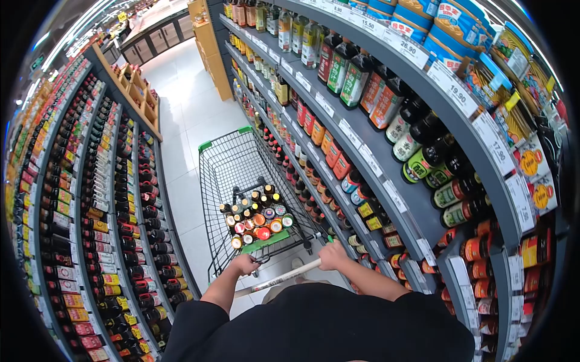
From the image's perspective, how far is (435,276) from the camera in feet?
1.465

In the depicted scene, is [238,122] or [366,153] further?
[238,122]

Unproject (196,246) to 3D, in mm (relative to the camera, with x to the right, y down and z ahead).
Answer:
(-925, 671, 1559)

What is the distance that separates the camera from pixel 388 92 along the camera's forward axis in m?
0.425

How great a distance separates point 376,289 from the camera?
1.235 feet

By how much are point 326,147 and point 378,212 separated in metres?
0.372

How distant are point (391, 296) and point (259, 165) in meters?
1.144

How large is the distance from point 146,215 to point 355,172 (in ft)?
5.321

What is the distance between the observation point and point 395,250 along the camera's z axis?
70.5 centimetres

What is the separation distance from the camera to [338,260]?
57.2 centimetres

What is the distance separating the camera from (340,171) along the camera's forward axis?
785 millimetres

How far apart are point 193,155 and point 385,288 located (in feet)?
6.986

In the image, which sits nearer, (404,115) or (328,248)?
(404,115)

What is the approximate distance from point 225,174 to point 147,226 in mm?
879

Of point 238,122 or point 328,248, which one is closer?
point 328,248

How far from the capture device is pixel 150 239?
3.848ft

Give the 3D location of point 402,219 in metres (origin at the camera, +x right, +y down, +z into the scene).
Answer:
(0.315, 0.117, 0.449)

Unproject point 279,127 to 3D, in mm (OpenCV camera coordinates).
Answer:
(-84, -358, 1291)

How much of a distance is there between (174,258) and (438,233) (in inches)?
70.72

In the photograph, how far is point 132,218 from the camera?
39.86 inches

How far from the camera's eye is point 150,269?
918 mm

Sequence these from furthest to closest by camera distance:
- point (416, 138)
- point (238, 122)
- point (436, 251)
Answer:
1. point (238, 122)
2. point (436, 251)
3. point (416, 138)

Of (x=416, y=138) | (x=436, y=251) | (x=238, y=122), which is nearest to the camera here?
(x=416, y=138)
